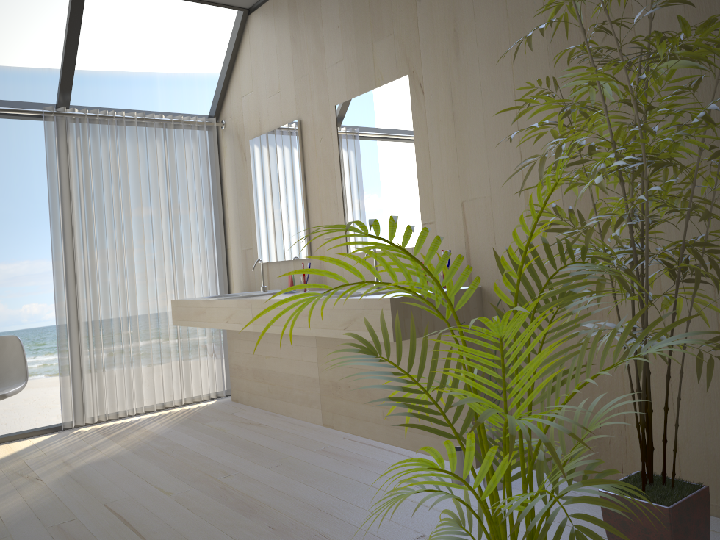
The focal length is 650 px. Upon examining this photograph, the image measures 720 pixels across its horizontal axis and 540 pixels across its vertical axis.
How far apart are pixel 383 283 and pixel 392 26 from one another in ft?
7.57

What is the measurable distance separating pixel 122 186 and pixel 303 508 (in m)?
2.81

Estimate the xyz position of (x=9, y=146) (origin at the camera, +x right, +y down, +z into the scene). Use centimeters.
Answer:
(-714, -252, 1318)

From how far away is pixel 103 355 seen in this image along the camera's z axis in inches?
172

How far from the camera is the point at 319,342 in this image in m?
3.79

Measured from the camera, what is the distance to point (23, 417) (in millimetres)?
13227

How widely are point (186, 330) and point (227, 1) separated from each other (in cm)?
229

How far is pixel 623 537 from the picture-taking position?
1072 mm

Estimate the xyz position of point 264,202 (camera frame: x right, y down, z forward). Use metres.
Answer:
(-0.66, -0.46, 4.44)

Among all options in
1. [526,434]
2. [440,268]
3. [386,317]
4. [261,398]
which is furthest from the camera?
[261,398]

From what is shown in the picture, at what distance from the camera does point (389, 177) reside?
3.39 meters

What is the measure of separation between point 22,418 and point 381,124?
41.1ft

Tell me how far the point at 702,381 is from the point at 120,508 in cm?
228

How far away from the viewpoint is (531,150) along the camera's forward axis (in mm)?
2641

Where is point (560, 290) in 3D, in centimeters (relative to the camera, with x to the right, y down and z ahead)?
(42, 4, 136)

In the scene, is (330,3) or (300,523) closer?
(300,523)

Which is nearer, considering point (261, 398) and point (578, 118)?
point (578, 118)

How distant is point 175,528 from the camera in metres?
2.48

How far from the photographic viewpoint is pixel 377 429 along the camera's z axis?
11.2 ft

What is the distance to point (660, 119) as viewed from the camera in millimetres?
2200

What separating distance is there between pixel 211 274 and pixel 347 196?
159 centimetres

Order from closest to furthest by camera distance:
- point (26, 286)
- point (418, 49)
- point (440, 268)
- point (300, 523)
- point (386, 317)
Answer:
point (440, 268) < point (300, 523) < point (386, 317) < point (418, 49) < point (26, 286)

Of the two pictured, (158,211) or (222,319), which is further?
(158,211)
